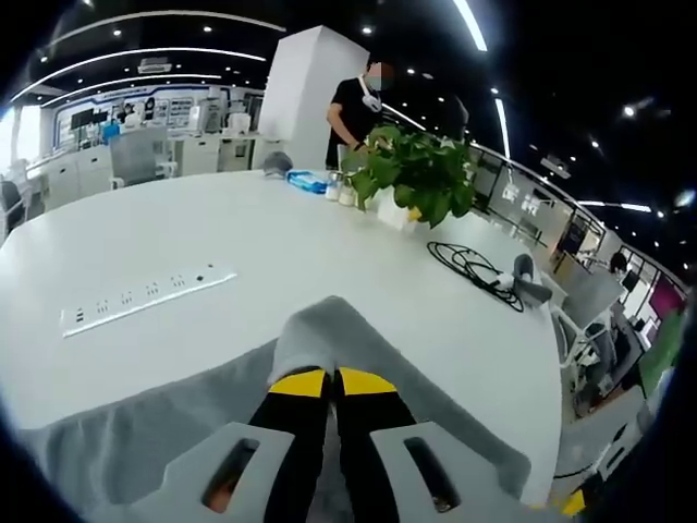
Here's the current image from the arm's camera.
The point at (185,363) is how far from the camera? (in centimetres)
17.8 cm.

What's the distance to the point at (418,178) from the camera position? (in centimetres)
51.4 cm.

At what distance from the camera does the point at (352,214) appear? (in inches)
26.0 in.

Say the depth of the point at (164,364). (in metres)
0.166 m.

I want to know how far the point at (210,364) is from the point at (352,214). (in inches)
21.9 in.

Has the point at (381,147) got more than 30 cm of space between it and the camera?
Yep.

